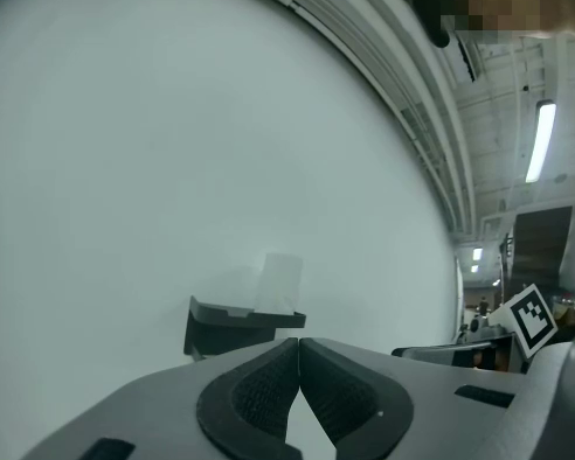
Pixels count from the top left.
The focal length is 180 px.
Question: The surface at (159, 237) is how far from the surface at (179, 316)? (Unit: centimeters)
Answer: Approximately 12.6 cm

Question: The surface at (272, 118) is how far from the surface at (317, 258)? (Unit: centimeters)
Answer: Approximately 37.6 cm

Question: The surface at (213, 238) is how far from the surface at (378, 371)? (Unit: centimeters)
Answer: Approximately 28.8 cm

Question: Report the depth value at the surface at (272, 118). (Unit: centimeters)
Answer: Approximately 42.4 cm

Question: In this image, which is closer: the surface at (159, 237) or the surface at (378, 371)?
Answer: The surface at (378, 371)

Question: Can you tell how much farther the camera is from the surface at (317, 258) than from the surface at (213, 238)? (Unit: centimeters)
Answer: Approximately 13.8 cm

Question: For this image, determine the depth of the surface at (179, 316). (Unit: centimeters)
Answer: Approximately 22.7 cm

